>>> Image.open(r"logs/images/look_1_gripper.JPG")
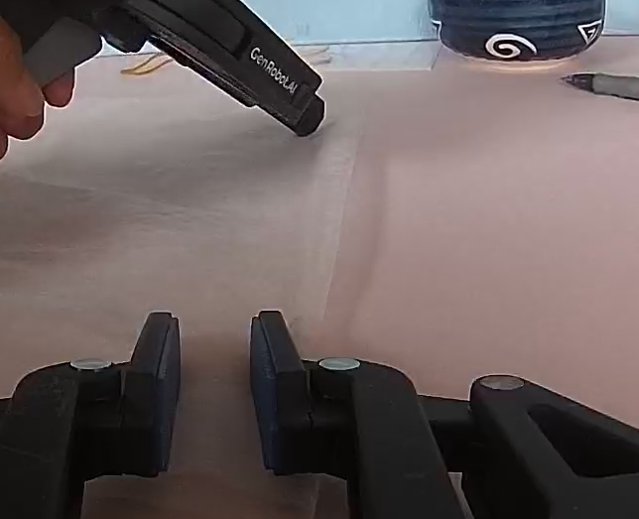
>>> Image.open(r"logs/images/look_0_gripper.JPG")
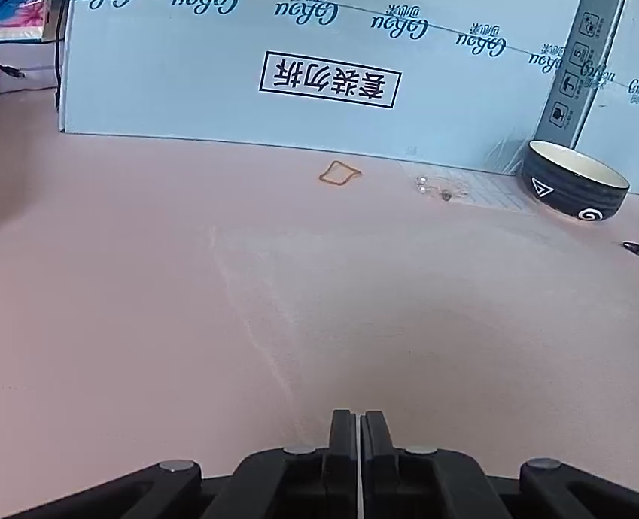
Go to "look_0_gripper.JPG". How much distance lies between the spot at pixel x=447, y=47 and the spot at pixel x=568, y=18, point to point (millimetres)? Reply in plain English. Around 145 mm, point to point.
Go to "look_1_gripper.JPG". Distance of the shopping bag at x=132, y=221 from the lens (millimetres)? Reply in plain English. Roughly 225 mm.
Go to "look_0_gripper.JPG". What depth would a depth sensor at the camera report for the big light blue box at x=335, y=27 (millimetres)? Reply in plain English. 469 mm or so.
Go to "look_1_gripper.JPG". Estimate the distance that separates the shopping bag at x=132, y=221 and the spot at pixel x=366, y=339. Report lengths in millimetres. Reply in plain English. It's about 97 mm.
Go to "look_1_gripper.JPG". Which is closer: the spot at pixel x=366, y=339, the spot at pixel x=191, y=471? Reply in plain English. It's the spot at pixel x=191, y=471.
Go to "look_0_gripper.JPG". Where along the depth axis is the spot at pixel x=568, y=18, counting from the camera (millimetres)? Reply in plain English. Around 510 mm.
